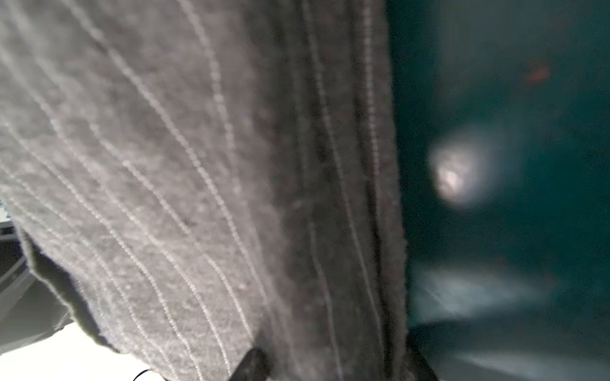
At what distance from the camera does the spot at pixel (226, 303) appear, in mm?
87 mm
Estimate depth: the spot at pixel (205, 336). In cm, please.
10.1 cm
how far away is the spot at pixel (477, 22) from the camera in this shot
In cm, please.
4.2 cm
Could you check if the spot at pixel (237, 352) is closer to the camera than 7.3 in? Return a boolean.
true
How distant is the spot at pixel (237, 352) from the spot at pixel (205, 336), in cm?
1.1 cm
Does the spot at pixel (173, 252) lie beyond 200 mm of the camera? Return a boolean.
false
